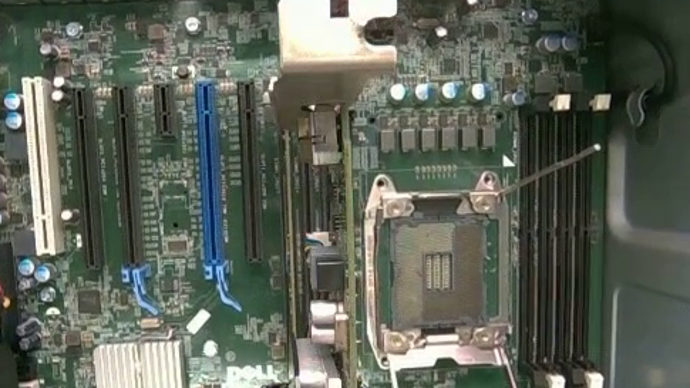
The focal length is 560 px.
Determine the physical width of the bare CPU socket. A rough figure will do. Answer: Approx. 77 mm.
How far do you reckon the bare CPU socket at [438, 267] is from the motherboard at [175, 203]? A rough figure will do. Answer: Approx. 140 mm.
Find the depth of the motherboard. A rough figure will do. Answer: Approx. 285 mm.
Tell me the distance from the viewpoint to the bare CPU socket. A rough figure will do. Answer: Approx. 293 mm.
